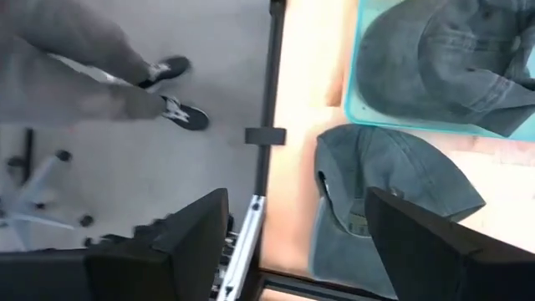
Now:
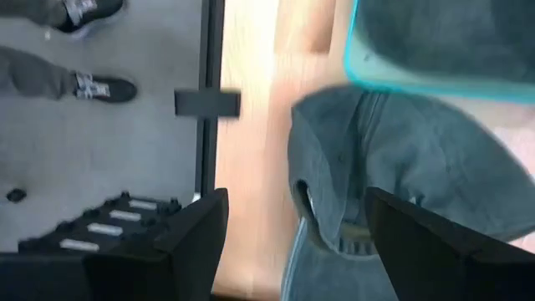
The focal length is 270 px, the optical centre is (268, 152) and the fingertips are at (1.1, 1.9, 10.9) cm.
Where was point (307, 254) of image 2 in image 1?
[327, 231]
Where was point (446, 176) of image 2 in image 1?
[417, 180]
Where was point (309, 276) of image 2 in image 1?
[329, 248]
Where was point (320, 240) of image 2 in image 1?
[334, 217]
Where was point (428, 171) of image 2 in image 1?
[402, 175]
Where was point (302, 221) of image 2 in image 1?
[321, 200]
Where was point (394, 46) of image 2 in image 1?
[377, 101]
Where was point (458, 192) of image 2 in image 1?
[427, 192]
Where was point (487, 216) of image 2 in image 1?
[444, 205]
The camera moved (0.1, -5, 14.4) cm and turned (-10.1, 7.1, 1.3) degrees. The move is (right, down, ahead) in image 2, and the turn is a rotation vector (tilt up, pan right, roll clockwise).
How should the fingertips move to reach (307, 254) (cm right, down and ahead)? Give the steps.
Same point in image 1: (327, 231)
Lens distortion: small
Without the rotation = (327, 231) rotated by (10.1, -7.1, -1.3) degrees = (292, 179)
Parallax in y = 179 - 254 = -75 px
Pixels from centre = 179 - 152 = 27 px
Depth = (focal length * move down - pixels from centre * move ahead) / parallax = (270 * (-5) - 27 * 14.4) / (-75) = (-1350 - 388.8) / (-75) = -1738.8 / (-75) = 23.2 cm
Right of the camera = (x - centre x) * depth / focal length = (307 - 268) * 23.2 / 270 = 3.4 cm
Down from the camera = (y - centre y) * depth / focal length = (254 - 152) * 23.2 / 270 = 8.8 cm
From the fingertips = (right, down, depth) - fingertips = (3.4, 8.8, 23.2) - (1.1, 1.9, 10.9) = (2.3, 6.9, 12.3) cm
Between the fingers? no
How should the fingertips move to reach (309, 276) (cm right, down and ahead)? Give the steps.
Same point in image 1: (329, 248)
Lens distortion: small
Without the rotation = (329, 248) rotated by (10.1, -7.1, -1.3) degrees = (294, 195)
Parallax in y = 195 - 276 = -81 px
Pixels from centre = 195 - 152 = 43 px
Depth = (focal length * move down - pixels from centre * move ahead) / parallax = (270 * (-5) - 43 * 14.4) / (-81) = (-1350 - 619.2) / (-81) = -1969.2 / (-81) = 24.3 cm
Right of the camera = (x - centre x) * depth / focal length = (309 - 268) * 24.3 / 270 = 3.7 cm
Down from the camera = (y - centre y) * depth / focal length = (276 - 152) * 24.3 / 270 = 11.2 cm
From the fingertips = (right, down, depth) - fingertips = (3.7, 11.2, 24.3) - (1.1, 1.9, 10.9) = (2.6, 9.3, 13.4) cm
Between the fingers? no
